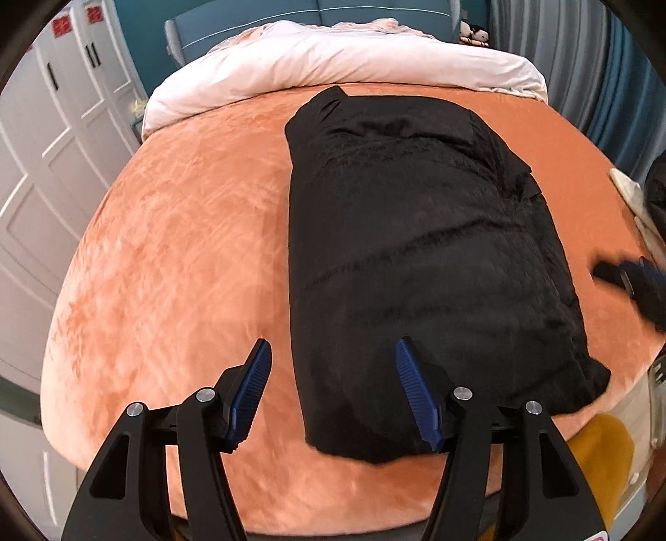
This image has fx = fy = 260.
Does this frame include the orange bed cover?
Yes
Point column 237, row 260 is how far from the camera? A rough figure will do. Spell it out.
Thirty-two centimetres
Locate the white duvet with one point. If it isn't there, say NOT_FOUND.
column 333, row 63
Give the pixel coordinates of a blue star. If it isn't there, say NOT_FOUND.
NOT_FOUND
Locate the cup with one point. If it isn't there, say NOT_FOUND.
NOT_FOUND
